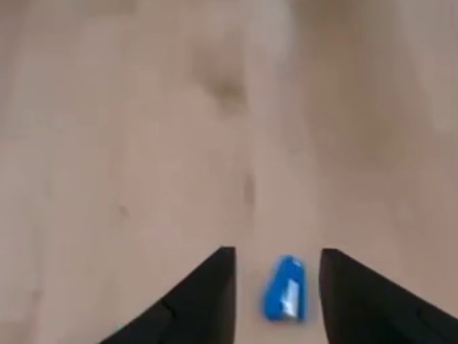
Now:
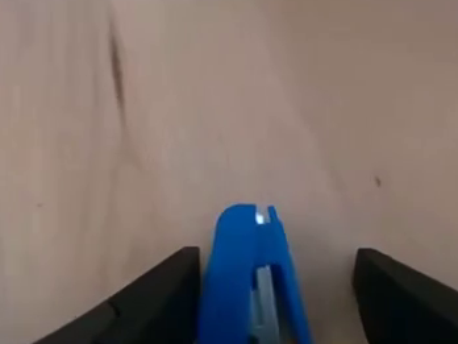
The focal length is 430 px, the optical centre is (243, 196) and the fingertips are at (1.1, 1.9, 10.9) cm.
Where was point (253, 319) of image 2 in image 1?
[282, 295]
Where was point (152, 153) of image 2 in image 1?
[260, 227]
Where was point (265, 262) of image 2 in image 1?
[294, 278]
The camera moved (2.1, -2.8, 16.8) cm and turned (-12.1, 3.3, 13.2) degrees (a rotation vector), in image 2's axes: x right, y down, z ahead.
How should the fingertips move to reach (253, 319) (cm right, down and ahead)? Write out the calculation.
Same point in image 1: (282, 295)
Lens distortion: small
Corrected for the turn = (282, 295) rotated by (12.1, -3.3, -13.2) degrees = (267, 195)
Parallax in y = 195 - 319 = -124 px
Pixels from centre = 195 - 196 = -1 px
Depth = (focal length * move down - pixels from centre * move ahead) / parallax = (430 * (-2.8) - (-1) * 16.8) / (-124) = (-1204 - (-16.8)) / (-124) = -1187.2 / (-124) = 9.6 cm
Right of the camera = (x - centre x) * depth / focal length = (253 - 243) * 9.6 / 430 = 0.2 cm
Down from the camera = (y - centre y) * depth / focal length = (319 - 196) * 9.6 / 430 = 2.7 cm
Offset = (right, down, depth) - fingertips = (0.2, 2.7, 9.6) - (1.1, 1.9, 10.9) = (-0.9, 0.8, -1.3) cm
Between the fingers? yes
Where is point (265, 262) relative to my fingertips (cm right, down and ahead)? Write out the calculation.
Same point in image 1: (294, 278)
Lens distortion: small
Corrected for the turn = (294, 278) rotated by (12.1, -3.3, -13.2) degrees = (275, 176)
Parallax in y = 176 - 262 = -86 px
Pixels from centre = 176 - 196 = -20 px
Depth = (focal length * move down - pixels from centre * move ahead) / parallax = (430 * (-2.8) - (-20) * 16.8) / (-86) = (-1204 - (-336)) / (-86) = -868 / (-86) = 10.1 cm
Right of the camera = (x - centre x) * depth / focal length = (265 - 243) * 10.1 / 430 = 0.5 cm
Down from the camera = (y - centre y) * depth / focal length = (262 - 196) * 10.1 / 430 = 1.6 cm
Offset = (right, down, depth) - fingertips = (0.5, 1.6, 10.1) - (1.1, 1.9, 10.9) = (-0.6, -0.3, -0.8) cm
Between the fingers? yes
